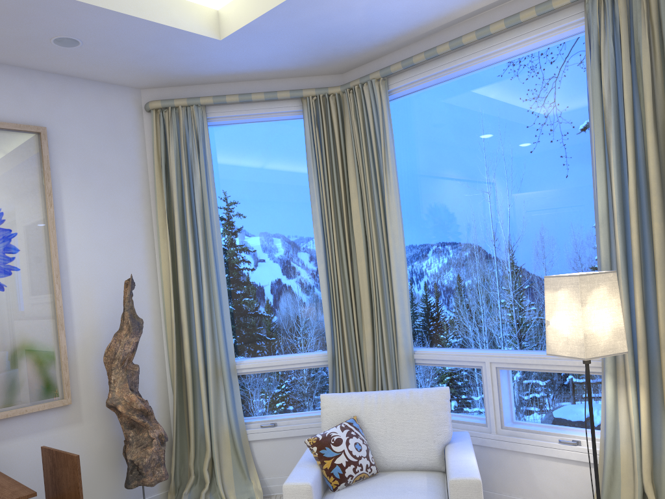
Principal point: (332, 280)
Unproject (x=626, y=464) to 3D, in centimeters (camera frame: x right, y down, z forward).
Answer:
(124, 78, 243)

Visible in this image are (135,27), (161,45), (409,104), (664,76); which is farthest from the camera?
(409,104)

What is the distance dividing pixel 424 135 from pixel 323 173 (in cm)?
65

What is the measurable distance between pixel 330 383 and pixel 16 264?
1805mm

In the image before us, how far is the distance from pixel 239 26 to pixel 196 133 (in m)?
0.82

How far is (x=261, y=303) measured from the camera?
11.7 ft

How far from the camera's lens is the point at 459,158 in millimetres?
3059

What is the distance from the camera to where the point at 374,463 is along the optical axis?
262 cm

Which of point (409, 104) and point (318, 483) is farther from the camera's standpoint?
point (409, 104)

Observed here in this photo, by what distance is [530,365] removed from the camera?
9.14ft

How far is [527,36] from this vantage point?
2.66 m

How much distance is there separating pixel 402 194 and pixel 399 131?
36cm

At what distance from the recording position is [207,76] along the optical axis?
334cm

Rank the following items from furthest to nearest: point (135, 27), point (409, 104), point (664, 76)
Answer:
point (409, 104)
point (135, 27)
point (664, 76)

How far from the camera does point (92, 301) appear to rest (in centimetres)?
317

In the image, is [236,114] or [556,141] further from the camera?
[236,114]

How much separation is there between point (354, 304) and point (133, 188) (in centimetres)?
147

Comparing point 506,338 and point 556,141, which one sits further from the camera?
point 506,338

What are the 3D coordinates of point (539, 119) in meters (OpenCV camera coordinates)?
(0.99, -0.77, 2.74)

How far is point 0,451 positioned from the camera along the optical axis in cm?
281

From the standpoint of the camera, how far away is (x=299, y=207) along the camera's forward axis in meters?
3.56

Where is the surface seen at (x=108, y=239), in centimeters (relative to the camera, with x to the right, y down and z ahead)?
(-127, -23, 325)

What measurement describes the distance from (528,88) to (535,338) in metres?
1.21
